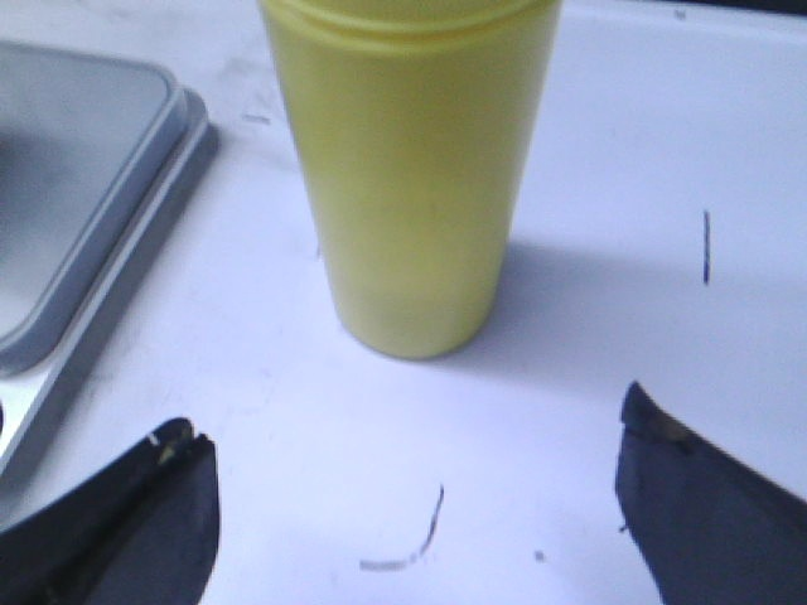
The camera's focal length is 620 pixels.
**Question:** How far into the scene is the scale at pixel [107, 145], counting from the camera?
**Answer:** ~24 cm

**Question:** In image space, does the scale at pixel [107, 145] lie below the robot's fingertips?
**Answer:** no

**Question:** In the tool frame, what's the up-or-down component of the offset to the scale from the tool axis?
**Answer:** up: 4 cm

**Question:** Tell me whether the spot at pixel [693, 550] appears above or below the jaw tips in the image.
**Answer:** below

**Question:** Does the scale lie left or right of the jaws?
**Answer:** left

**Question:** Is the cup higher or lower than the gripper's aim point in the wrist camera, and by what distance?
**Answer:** up: 6 cm

